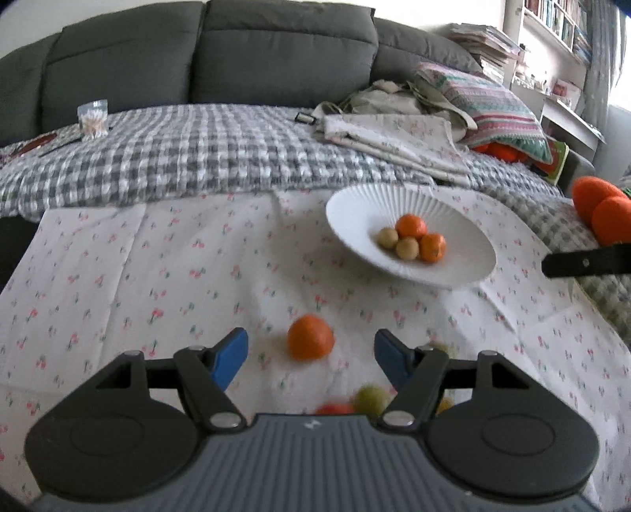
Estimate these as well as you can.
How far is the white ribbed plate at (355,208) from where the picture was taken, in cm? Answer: 36.8
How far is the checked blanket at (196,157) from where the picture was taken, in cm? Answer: 40.0
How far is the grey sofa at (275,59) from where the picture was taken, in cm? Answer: 73.9
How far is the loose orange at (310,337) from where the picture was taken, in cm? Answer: 21.0
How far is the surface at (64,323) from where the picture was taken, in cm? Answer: 20.4
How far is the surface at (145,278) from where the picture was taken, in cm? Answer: 27.0
